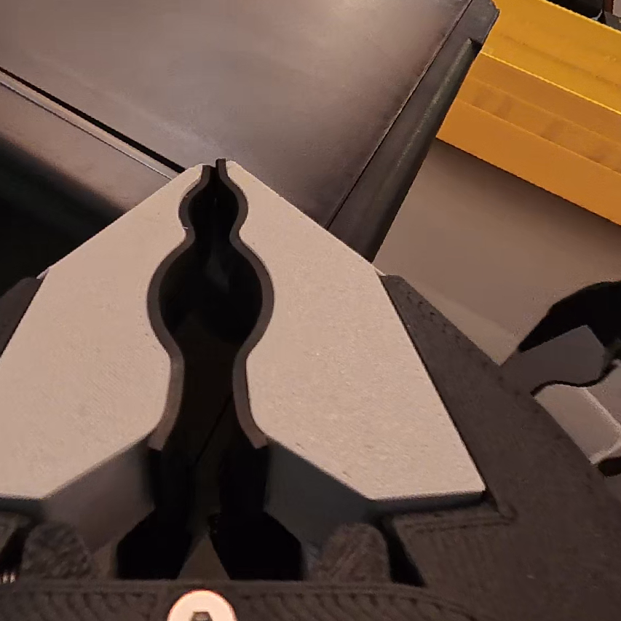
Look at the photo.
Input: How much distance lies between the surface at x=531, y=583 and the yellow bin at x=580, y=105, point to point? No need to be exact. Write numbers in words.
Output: fifty-six centimetres
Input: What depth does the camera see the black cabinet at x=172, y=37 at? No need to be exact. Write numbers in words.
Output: eighteen centimetres
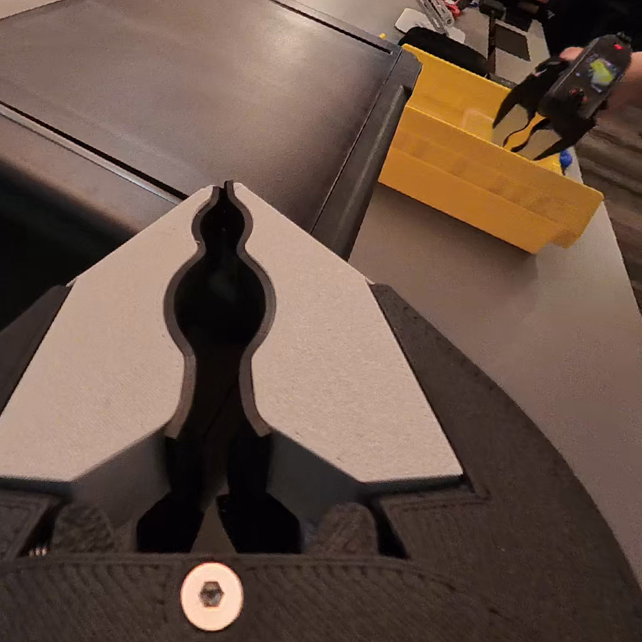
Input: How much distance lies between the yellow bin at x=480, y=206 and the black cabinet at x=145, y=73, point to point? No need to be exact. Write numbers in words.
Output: fifty centimetres
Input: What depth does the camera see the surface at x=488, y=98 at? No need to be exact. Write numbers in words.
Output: seventy-two centimetres
